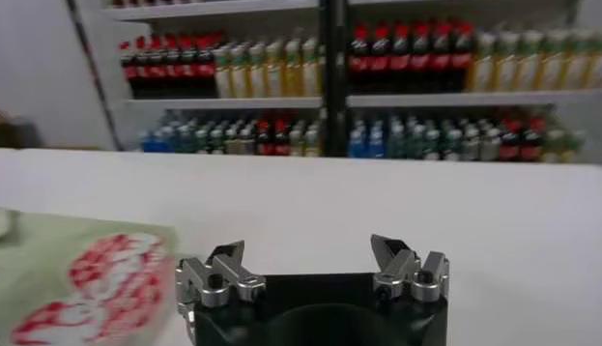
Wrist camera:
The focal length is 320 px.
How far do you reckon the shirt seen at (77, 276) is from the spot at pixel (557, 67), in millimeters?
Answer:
Roughly 1423 mm.
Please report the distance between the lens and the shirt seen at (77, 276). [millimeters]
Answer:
Roughly 365 mm.
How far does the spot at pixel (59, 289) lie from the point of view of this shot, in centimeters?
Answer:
Roughly 35.0 cm.
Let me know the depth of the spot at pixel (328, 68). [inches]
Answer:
Roughly 44.4 in.
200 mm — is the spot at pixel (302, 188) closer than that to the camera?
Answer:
No.
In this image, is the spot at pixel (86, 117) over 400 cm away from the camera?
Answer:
No.
